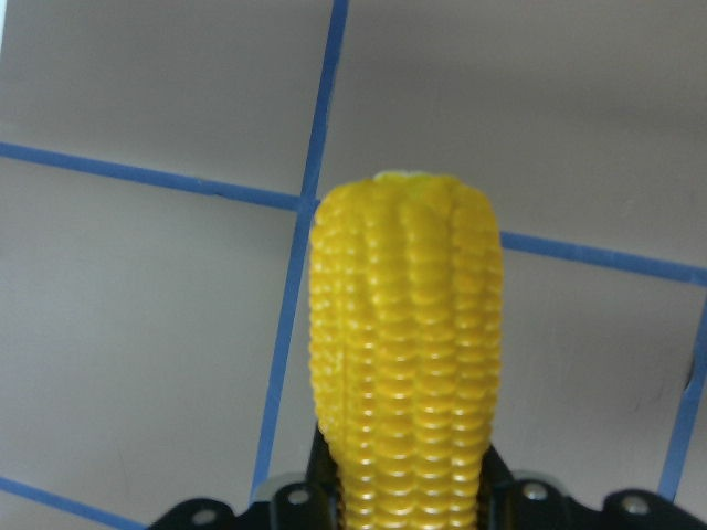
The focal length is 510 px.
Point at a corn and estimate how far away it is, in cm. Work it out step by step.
Pixel: (405, 271)
Endpoints: (310, 349), (498, 354)
Size in pixels = √((498 − 310)² + (354 − 349)²) = 188 px
True size ≈ 4.8 cm
Distance from the camera = focal length × true size / size in pixels = 510 × 4.8 / 188 = 13.0 cm
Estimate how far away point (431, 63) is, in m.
0.300
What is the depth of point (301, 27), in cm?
31.2
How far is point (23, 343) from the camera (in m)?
0.359
